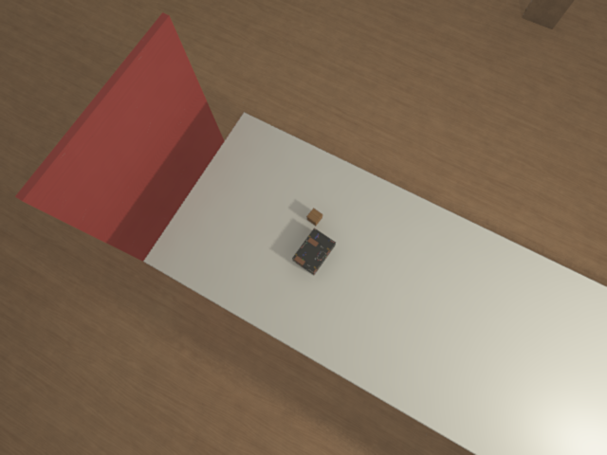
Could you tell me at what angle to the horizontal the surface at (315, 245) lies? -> 0 deg
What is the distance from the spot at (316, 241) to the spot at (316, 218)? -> 6 cm
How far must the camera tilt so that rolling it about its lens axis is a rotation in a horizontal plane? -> 17 deg
